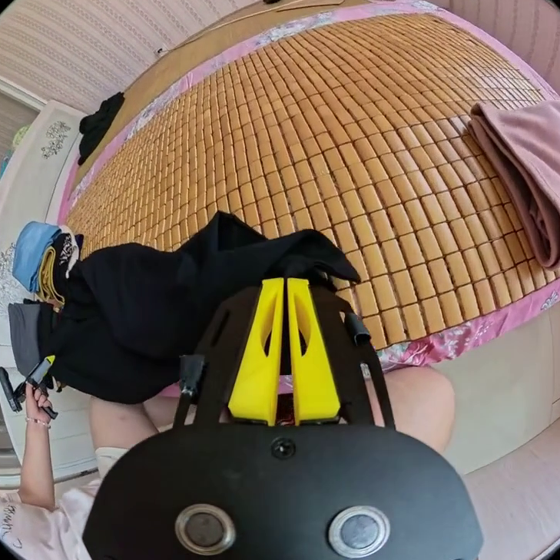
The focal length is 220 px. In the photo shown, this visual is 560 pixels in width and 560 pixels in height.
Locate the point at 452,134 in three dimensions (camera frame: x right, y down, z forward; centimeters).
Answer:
(24.6, -20.7, 20.4)

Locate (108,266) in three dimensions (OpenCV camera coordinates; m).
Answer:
(-0.397, -0.029, 0.408)

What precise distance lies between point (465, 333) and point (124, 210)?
73.0 centimetres

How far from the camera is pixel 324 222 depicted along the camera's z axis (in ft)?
0.855

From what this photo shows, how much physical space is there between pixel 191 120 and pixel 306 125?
331 millimetres

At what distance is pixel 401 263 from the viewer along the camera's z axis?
0.221 meters

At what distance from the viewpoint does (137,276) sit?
35.3cm

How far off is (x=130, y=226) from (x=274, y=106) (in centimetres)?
42.0

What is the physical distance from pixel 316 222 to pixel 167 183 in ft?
1.195

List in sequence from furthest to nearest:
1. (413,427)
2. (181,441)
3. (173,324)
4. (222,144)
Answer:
(222,144) > (173,324) > (413,427) > (181,441)

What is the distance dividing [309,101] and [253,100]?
13.3 centimetres

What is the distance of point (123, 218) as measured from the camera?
1.534ft

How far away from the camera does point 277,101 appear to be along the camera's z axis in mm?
333

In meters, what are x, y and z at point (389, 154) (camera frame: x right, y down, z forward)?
(0.148, -0.168, 0.239)

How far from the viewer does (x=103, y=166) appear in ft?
2.152

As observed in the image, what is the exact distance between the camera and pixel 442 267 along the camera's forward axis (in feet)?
0.661

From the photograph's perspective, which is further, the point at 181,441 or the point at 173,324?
the point at 173,324

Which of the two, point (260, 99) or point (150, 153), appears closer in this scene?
point (260, 99)

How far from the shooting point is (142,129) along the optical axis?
55.9 cm

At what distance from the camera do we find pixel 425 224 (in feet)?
0.703

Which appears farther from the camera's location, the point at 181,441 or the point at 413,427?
the point at 413,427

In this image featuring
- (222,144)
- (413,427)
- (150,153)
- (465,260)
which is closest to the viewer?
(413,427)

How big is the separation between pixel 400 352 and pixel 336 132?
1.021 feet
